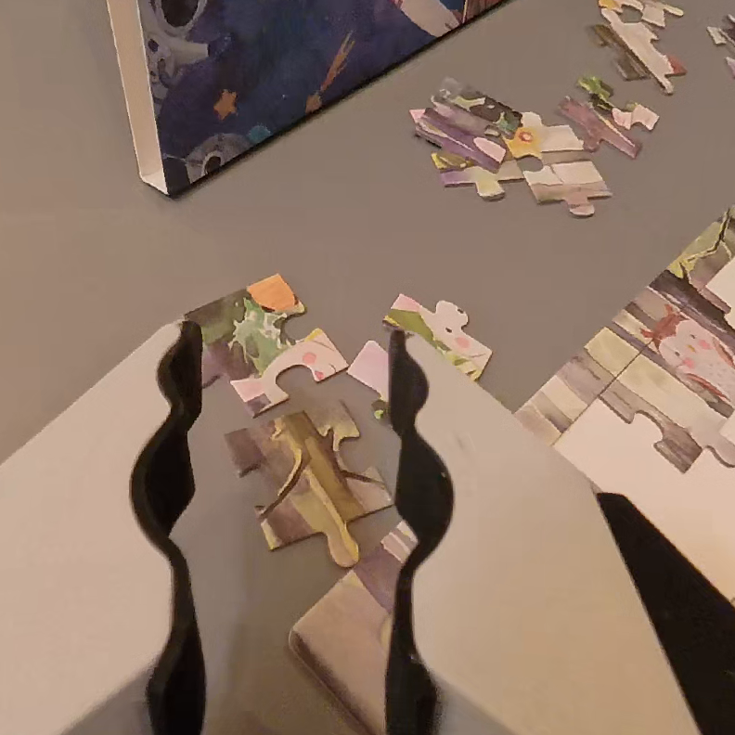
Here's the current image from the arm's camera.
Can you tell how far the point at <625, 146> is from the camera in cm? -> approximately 29.1 cm
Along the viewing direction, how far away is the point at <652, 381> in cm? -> approximately 23.3 cm
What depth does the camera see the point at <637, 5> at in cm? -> approximately 34.6 cm
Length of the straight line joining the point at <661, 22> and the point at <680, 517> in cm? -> approximately 23.5 cm
